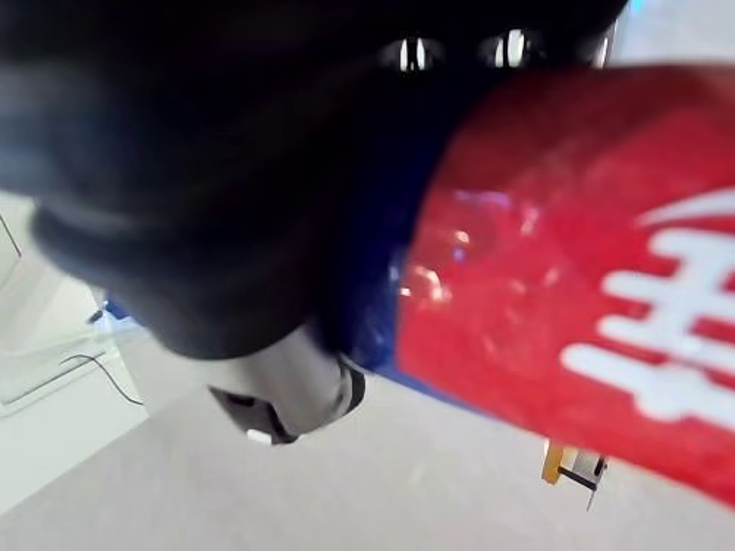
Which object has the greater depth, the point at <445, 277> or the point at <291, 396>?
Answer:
the point at <291, 396>
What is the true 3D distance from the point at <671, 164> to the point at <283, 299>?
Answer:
approx. 5.4 centimeters
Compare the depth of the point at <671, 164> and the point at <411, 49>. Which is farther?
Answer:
the point at <411, 49>
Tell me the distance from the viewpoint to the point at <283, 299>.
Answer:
approx. 7.0 centimeters
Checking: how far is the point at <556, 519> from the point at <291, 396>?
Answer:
approx. 67.3 centimeters
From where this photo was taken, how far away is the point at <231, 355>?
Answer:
approx. 7.4 centimeters
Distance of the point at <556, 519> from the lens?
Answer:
approx. 60.7 centimeters
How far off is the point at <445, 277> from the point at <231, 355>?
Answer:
approx. 3.8 centimeters
